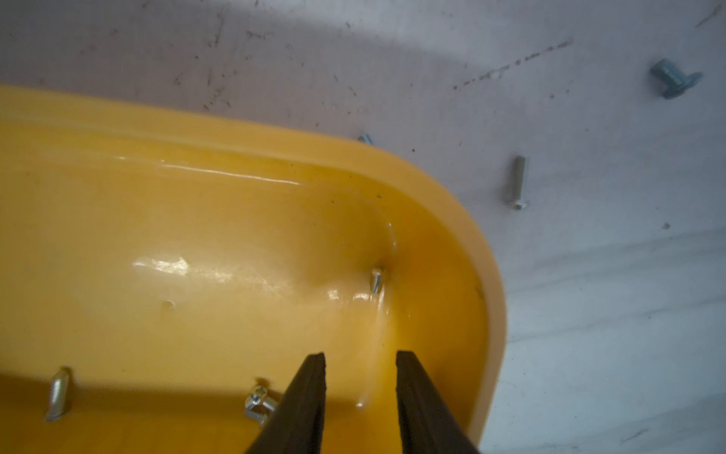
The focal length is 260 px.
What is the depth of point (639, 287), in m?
0.146
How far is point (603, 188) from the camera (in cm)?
12.9
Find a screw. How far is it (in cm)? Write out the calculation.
Location: (518, 205)
Edge pixels: (518, 210), (524, 157)
Size in the image = √((524 - 518)² + (210 - 157)²) = 53 px
Real size ≈ 2.4 cm
Depth = focal length × real size / size in the image = 260 × 2.4 / 53 = 11.8 cm
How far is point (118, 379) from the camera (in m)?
0.137
